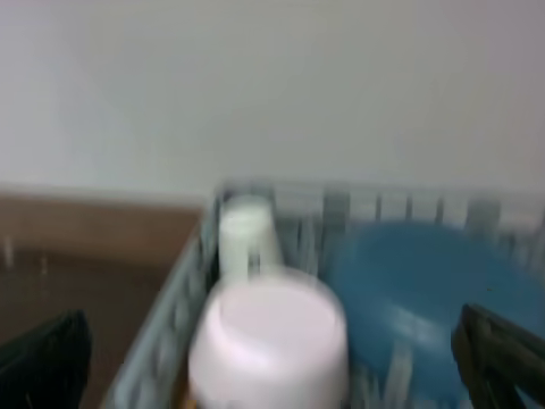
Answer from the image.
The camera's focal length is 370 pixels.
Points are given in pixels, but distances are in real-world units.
Operator: How far off is point (97, 110) from point (243, 365)?
Robot: 54.3 centimeters
Operator: What's the depth to point (148, 89)?
Robot: 58.7 centimeters
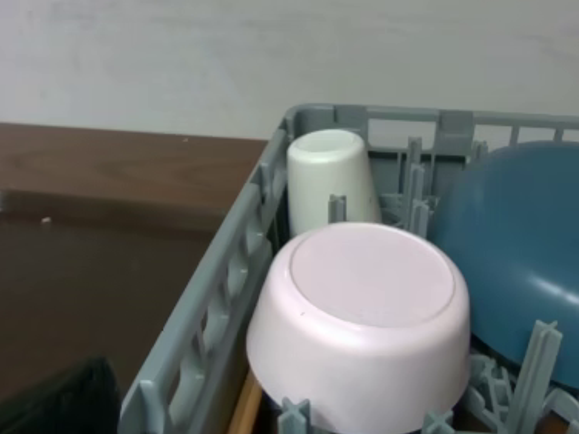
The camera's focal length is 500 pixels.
Operator: How far off is point (439, 162) from point (265, 168)?
Robot: 18.1 centimeters
Operator: What's the depth to point (265, 168)?
Robot: 34.8 centimeters
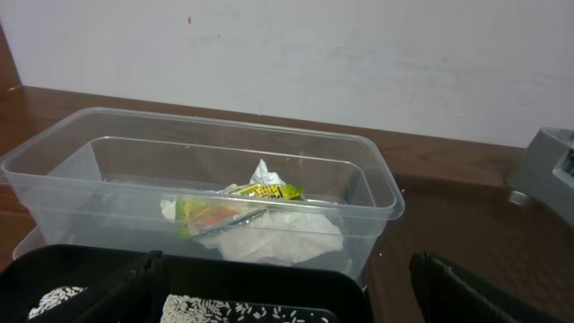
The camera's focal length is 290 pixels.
Operator: How far off is point (458, 197) from point (367, 59)?
Robot: 29.7 centimeters
Operator: What's the depth to point (367, 59)?
Robot: 55.8 centimeters
